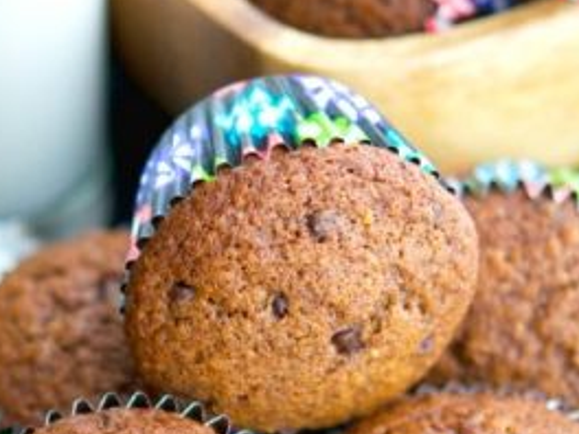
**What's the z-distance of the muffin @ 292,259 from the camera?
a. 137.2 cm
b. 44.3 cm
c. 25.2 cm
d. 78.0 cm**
b

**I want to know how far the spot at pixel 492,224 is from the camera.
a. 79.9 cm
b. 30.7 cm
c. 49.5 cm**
c

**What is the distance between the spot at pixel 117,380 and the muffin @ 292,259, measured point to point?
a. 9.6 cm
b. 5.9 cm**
b

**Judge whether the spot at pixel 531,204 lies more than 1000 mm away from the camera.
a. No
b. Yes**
a

